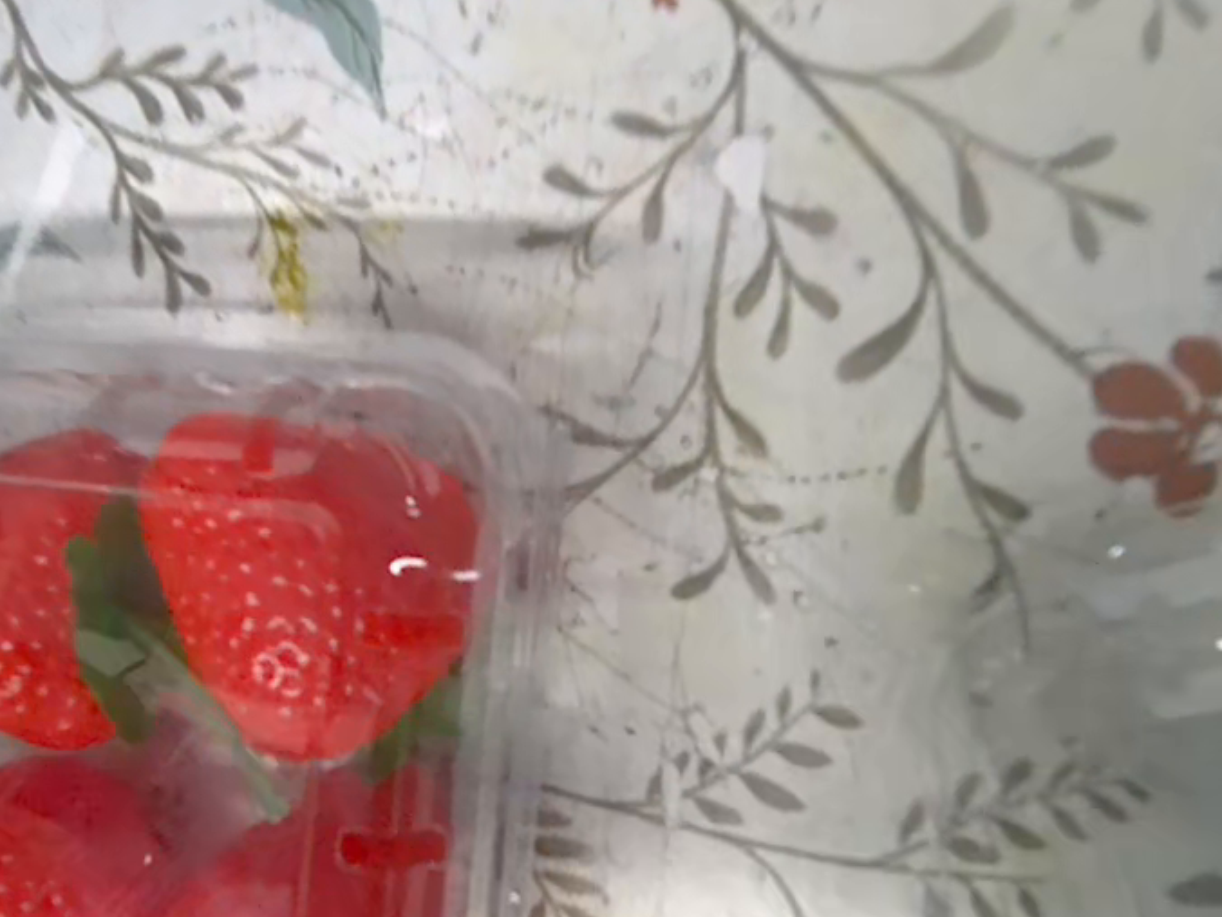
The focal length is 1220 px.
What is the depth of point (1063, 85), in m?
0.14
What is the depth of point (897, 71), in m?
0.15
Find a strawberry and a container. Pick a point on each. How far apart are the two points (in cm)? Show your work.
Strawberry: pixel (304, 530), depth: about 13.8 cm
Container: pixel (196, 538), depth: about 14.2 cm
Offset in the image plane: about 1.3 cm
Depth offset = 14.2 - 13.8 = 0.4 cm
Distance = sqrt(offset in the image plane^2 + depth offset^2) = sqrt(1.3^2 + 0.4^2) = 1.4 cm
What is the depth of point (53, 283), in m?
0.19
